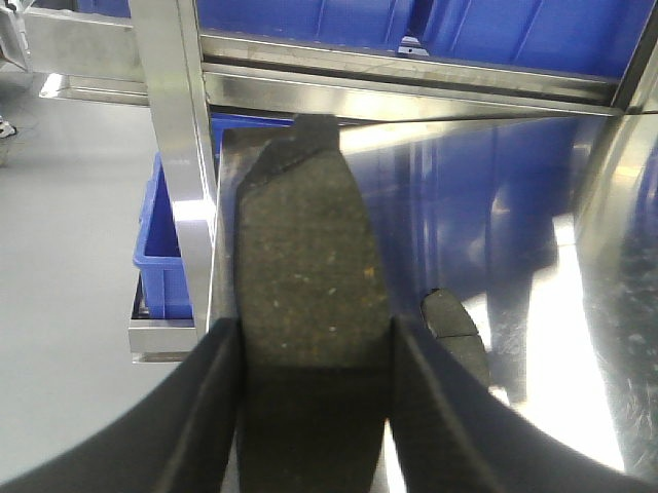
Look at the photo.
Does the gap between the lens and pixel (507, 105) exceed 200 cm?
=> no
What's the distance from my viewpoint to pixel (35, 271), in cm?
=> 154.7
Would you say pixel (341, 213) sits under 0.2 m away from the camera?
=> yes
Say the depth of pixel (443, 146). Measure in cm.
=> 60.6
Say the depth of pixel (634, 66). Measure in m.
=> 0.669
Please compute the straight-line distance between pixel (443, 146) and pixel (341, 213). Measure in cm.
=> 52.1
